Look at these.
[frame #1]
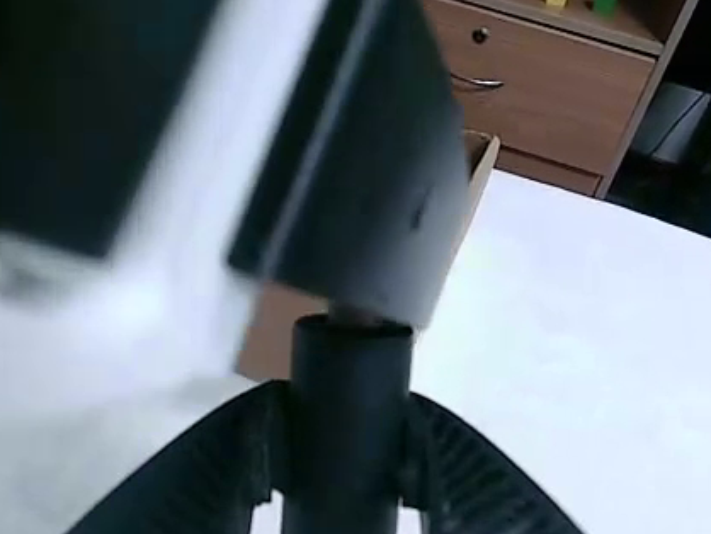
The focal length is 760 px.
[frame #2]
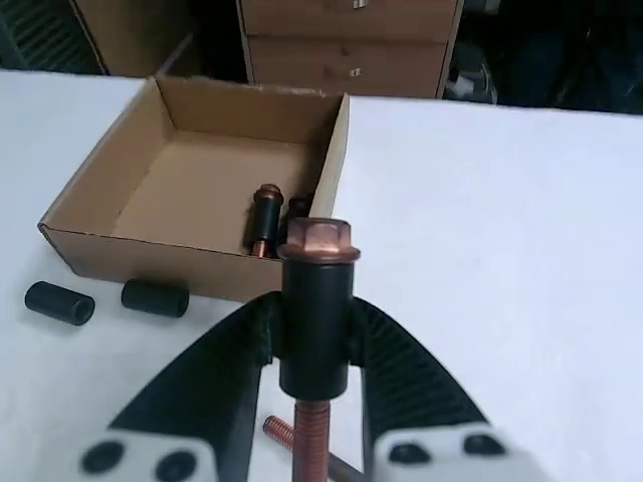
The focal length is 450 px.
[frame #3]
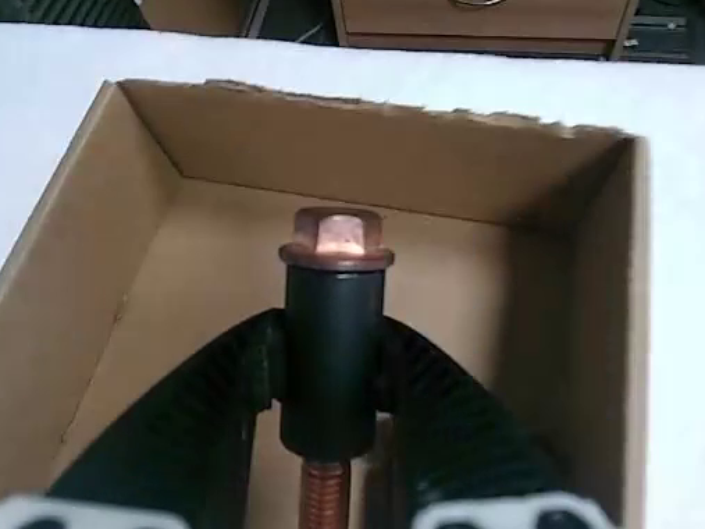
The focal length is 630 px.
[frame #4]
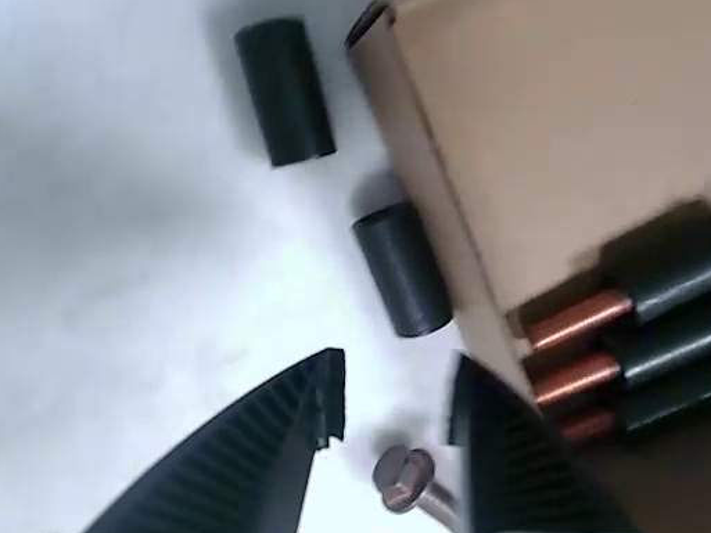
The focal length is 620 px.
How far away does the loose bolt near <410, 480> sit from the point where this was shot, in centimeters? 17.1
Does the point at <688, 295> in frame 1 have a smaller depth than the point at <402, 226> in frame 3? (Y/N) N
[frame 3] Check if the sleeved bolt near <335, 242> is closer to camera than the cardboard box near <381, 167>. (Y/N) Y
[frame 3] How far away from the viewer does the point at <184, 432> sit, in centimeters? 9.7
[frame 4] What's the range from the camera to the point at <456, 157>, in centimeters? 17.2
